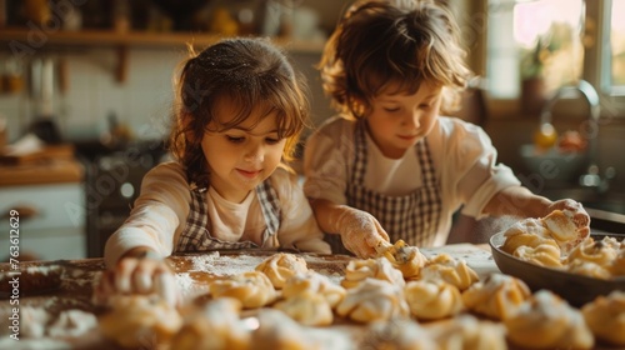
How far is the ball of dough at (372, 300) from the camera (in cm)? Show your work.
Edges: (335, 310), (405, 300)
Real size ≈ 8.0 cm
Size in the image = √((405 - 335)² + (310 - 300)²) = 71 px
Focal length ≈ 630 px
Distance from the camera = focal length · real size / size in the image = 630 · 8.0 / 71 = 71.0 cm
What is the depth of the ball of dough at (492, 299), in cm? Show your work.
Edges: (476, 312), (515, 278)
Real size ≈ 5.9 cm
Size in the image = √((515 - 476)² + (312 - 278)²) = 52 px
Distance from the camera = focal length · real size / size in the image = 630 · 5.9 / 52 = 71.5 cm
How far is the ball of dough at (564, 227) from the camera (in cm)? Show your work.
Edges: (553, 210), (578, 243)
Real size ≈ 6.2 cm
Size in the image = √((578 - 553)² + (243 - 210)²) = 41 px
Distance from the camera = focal length · real size / size in the image = 630 · 6.2 / 41 = 95.3 cm
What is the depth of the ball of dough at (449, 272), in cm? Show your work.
Edges: (425, 263), (478, 280)
Real size ≈ 7.3 cm
Size in the image = √((478 - 425)² + (280 - 263)²) = 56 px
Distance from the camera = focal length · real size / size in the image = 630 · 7.3 / 56 = 82.1 cm
